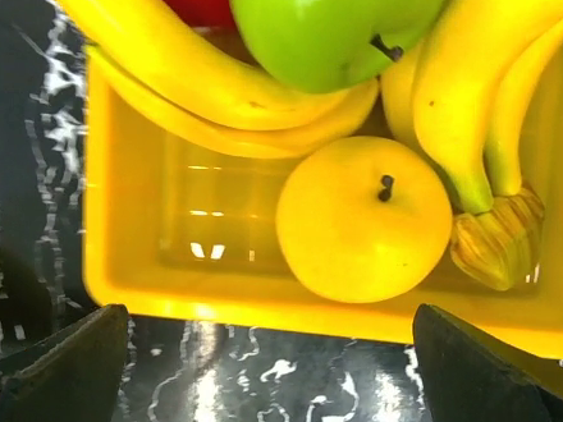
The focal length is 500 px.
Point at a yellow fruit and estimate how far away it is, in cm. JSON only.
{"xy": [360, 239], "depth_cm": 21.4}
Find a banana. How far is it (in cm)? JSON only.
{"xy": [106, 0], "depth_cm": 18.0}
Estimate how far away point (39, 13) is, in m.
0.315
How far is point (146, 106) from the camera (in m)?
0.225
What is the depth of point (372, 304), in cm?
23.6
